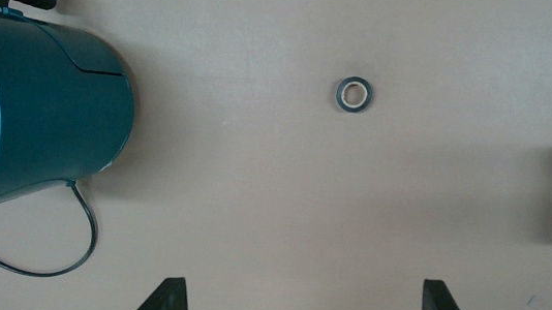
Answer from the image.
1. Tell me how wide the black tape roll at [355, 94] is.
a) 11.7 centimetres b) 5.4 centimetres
b) 5.4 centimetres
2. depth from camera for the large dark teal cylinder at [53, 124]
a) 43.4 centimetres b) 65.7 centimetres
a) 43.4 centimetres
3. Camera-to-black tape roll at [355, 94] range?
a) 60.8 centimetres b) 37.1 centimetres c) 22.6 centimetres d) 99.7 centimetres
a) 60.8 centimetres
